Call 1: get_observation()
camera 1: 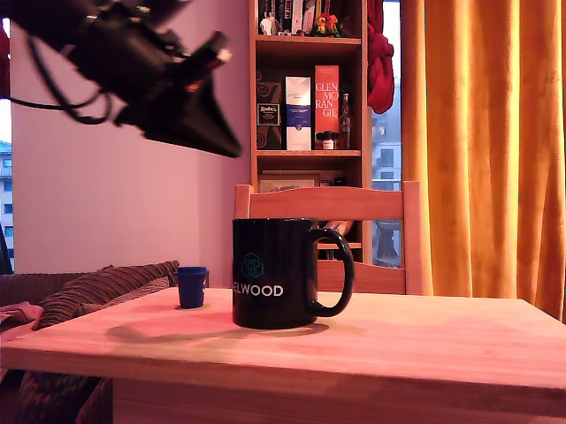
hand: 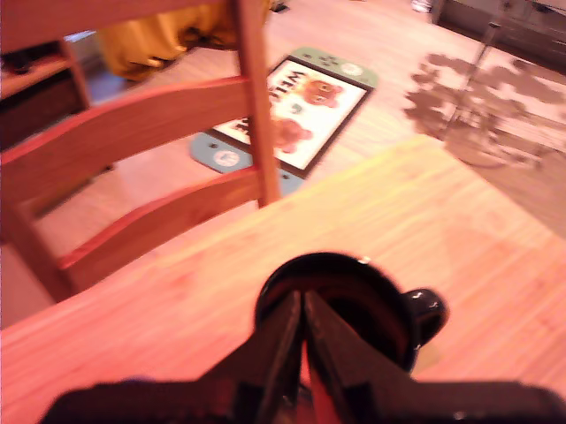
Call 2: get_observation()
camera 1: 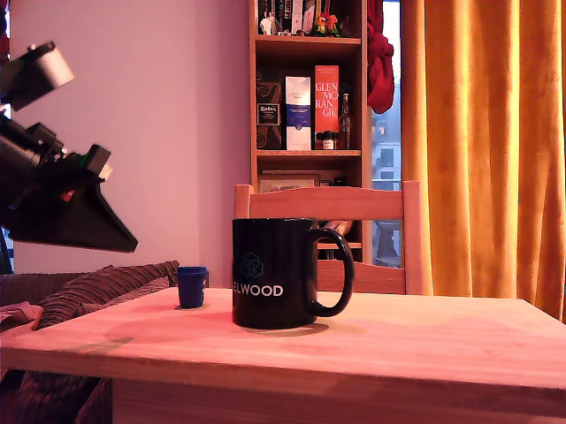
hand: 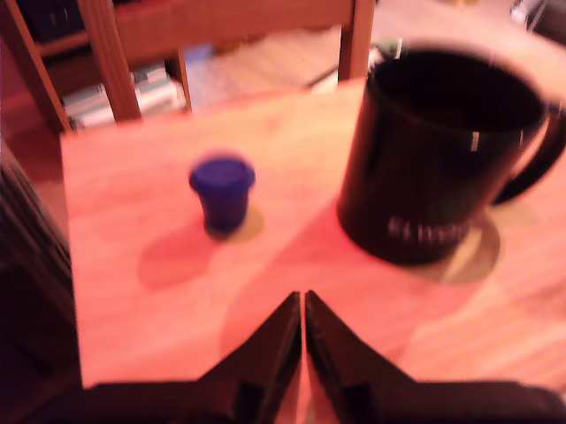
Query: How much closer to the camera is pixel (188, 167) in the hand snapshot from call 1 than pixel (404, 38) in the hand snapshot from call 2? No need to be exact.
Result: 517 millimetres
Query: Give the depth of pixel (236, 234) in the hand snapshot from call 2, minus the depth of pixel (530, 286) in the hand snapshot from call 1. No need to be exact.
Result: -83 millimetres
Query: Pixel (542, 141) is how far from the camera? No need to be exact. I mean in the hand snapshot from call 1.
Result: 1658 millimetres
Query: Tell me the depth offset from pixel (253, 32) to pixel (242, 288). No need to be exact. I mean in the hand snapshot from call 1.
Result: -123 millimetres
